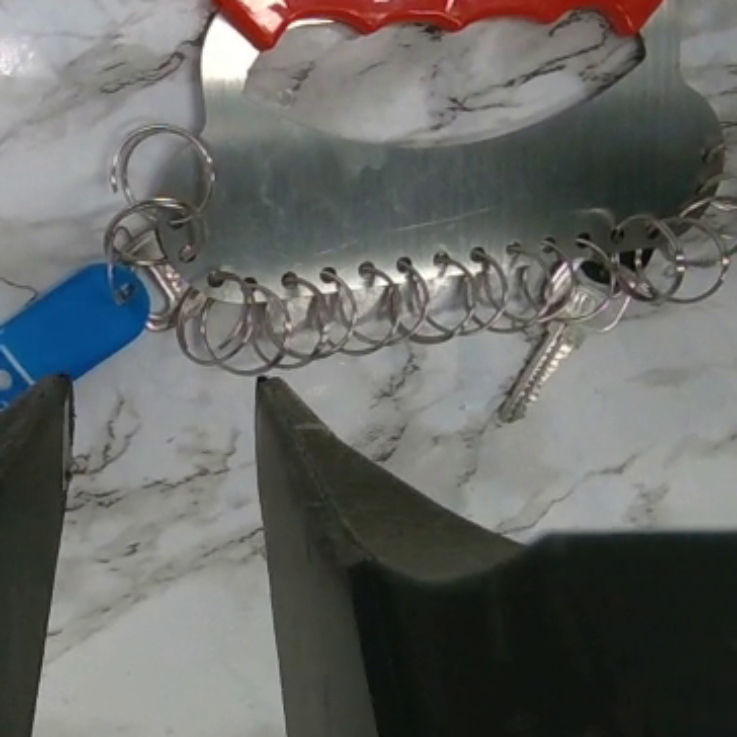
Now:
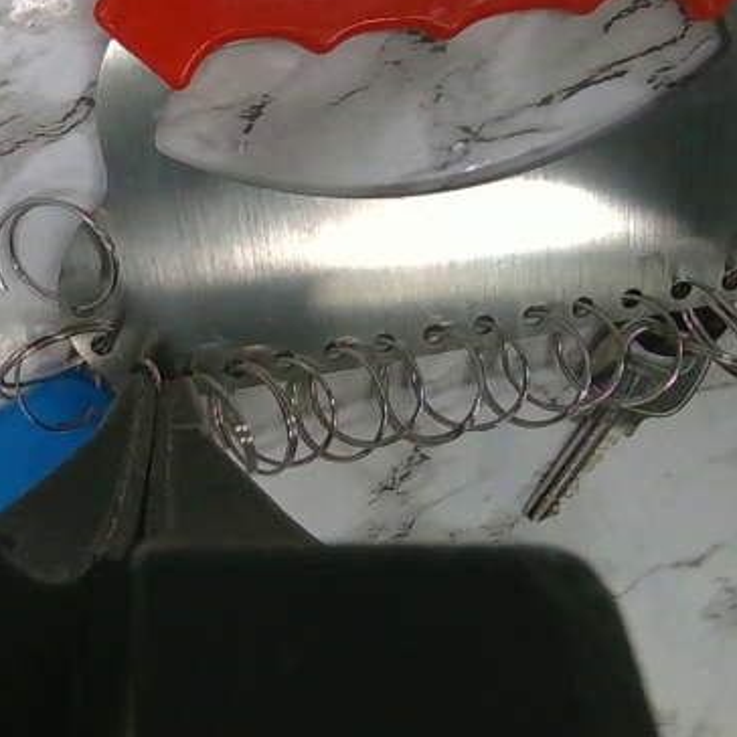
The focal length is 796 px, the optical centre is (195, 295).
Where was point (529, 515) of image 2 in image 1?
[502, 417]
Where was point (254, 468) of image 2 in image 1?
[277, 363]
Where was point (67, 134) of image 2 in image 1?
[161, 80]
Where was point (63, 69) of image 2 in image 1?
[164, 29]
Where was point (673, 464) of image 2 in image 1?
[601, 382]
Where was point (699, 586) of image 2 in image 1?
[621, 491]
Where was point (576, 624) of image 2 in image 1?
on the gripper
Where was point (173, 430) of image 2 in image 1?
on the gripper
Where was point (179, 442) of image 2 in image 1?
on the gripper
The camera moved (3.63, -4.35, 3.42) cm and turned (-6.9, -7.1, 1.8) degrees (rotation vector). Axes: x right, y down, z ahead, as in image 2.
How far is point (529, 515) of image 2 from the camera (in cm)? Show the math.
Match in image 1: (502, 417)
Lens distortion: small
With the camera's turn undone = (502, 417) rotated by (6.9, 7.1, -1.8) degrees = (620, 313)
Parallax in y = 313 - 515 = -202 px
Pixels from centre = 313 - 295 = 18 px
Depth = (focal length * move down - pixels from centre * move ahead) / parallax = (796 * (-4.35) - 18 * 3.42) / (-202) = (-3462.6 - 61.56) / (-202) = -3524.16 / (-202) = 17.4 cm
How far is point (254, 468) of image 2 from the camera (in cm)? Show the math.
Match in image 1: (277, 363)
Lens distortion: small
With the camera's turn undone = (277, 363) rotated by (6.9, 7.1, -1.8) degrees = (379, 263)
Parallax in y = 263 - 468 = -205 px
Pixels from centre = 263 - 295 = -32 px
Depth = (focal length * move down - pixels from centre * move ahead) / parallax = (796 * (-4.35) - (-32) * 3.42) / (-205) = (-3462.6 - (-109.44)) / (-205) = -3353.16 / (-205) = 16.4 cm
